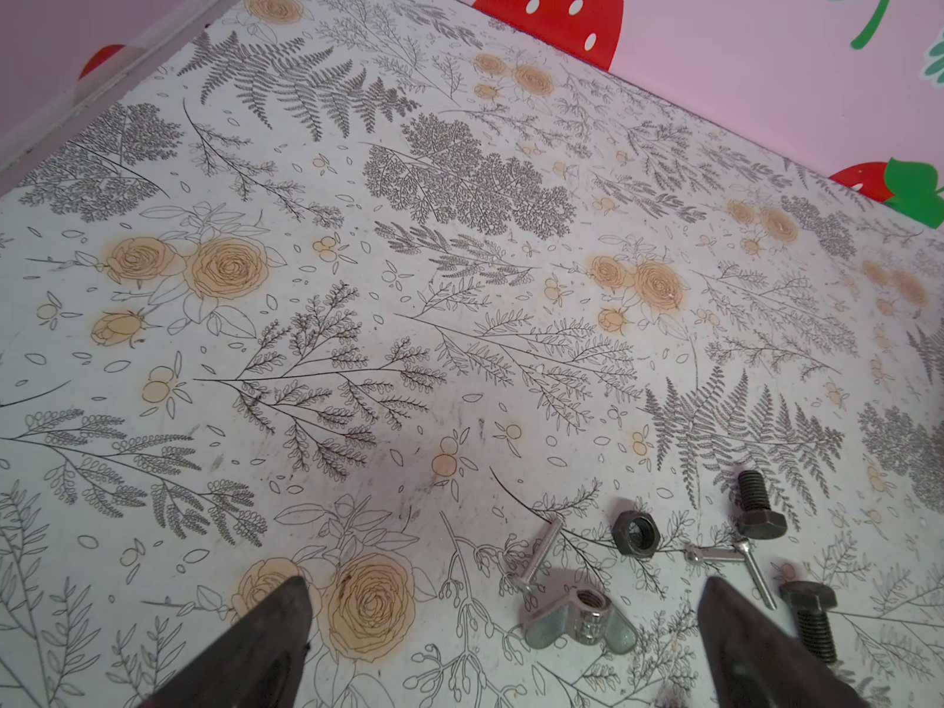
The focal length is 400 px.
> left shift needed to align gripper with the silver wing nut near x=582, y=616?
no
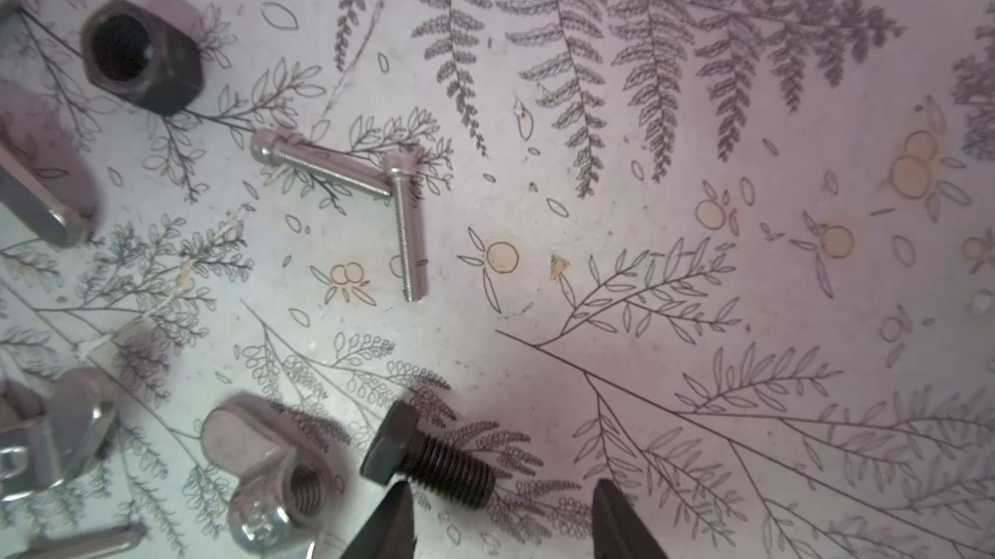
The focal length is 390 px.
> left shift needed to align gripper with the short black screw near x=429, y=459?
yes
